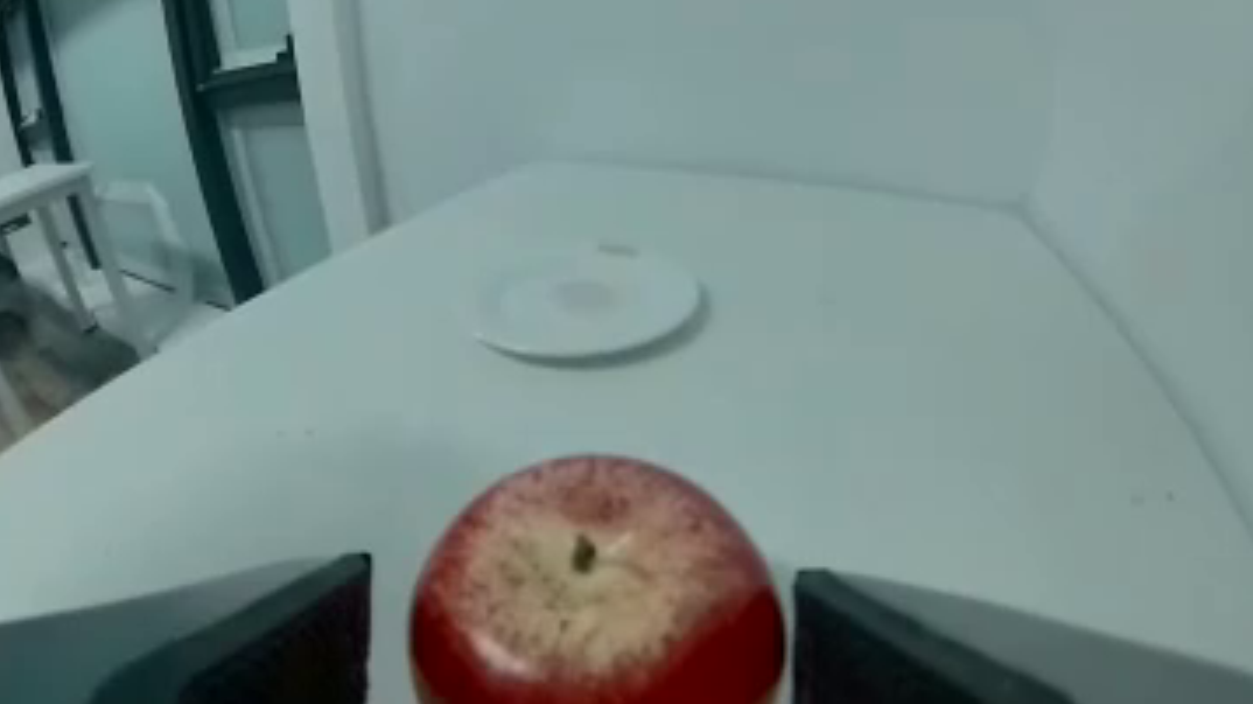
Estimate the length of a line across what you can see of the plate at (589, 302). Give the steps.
Actual size ≈ 13.8 cm
Edges: (477, 302), (698, 302)
Apparent size = 698 - 477 = 221 px
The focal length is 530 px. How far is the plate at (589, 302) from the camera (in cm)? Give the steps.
Distance from the camera = focal length * actual size / apparent size = 530 * 13.8 / 221 = 33.1 cm
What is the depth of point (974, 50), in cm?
43.9
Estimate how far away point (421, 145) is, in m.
0.812
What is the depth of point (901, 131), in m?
0.511
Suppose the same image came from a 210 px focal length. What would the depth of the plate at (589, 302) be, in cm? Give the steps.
Distance from the camera = focal length * actual size / apparent size = 210 * 13.8 / 221 = 13.1 cm
